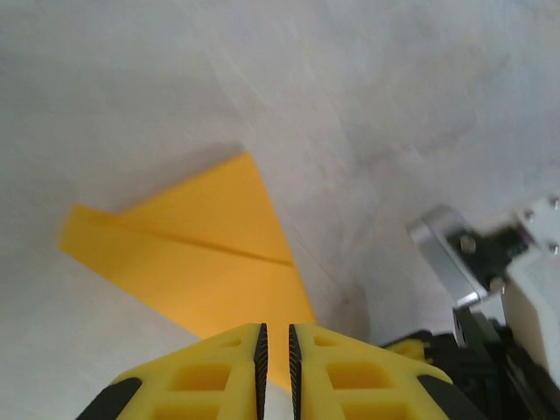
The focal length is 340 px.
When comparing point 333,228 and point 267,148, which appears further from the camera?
point 333,228

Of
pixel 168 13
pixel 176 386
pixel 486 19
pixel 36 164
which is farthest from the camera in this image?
pixel 486 19

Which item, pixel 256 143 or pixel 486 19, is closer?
pixel 256 143

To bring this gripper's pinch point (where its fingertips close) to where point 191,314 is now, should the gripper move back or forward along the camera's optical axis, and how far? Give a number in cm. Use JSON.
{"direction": "forward", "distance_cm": 5.0}

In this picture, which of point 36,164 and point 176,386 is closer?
point 176,386

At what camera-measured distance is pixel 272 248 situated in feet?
0.547

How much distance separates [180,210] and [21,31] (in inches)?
3.07

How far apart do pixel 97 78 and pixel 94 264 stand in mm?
67

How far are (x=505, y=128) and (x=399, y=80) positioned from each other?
166 mm

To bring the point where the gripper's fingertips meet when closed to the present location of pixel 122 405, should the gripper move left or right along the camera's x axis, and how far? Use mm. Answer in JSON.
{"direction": "left", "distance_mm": 25}

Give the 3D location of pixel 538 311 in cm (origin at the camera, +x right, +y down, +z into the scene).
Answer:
(10.2, 3.9, 13.2)

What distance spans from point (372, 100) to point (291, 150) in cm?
7.2

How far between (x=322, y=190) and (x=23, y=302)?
0.137 m

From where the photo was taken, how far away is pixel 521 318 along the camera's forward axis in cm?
14.4

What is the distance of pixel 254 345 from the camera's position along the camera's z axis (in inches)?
2.97

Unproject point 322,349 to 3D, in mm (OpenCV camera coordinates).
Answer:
(10, 29, 73)

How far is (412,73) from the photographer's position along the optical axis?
233mm

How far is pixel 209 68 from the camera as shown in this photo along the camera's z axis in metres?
0.147

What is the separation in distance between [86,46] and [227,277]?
104mm

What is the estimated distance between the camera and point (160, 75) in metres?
0.135

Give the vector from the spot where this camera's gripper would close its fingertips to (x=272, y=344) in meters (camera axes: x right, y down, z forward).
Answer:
(-0.002, 0.030, 0.074)

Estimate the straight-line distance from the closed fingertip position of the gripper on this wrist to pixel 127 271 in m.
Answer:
0.068

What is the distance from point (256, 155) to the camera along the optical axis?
0.161 m

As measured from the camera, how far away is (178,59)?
139 millimetres

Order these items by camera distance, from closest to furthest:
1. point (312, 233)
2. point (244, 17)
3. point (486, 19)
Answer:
point (244, 17), point (312, 233), point (486, 19)

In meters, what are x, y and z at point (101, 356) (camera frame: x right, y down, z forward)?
(-0.063, 0.053, 0.123)

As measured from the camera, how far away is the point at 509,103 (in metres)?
0.326
